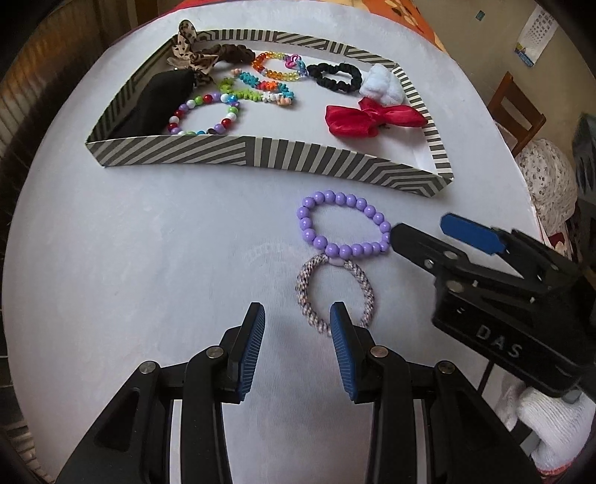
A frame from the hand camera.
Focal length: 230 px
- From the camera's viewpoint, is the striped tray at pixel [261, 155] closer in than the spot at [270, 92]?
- Yep.
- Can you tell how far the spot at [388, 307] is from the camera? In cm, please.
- 16.2 centimeters.
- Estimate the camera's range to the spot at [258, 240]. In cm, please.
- 15.6 centimeters.
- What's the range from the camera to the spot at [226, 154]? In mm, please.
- 153 millimeters.
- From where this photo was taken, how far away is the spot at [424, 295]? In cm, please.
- 17.1 centimeters.
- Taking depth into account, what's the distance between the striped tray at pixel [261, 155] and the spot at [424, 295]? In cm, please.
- 17.3 centimeters.
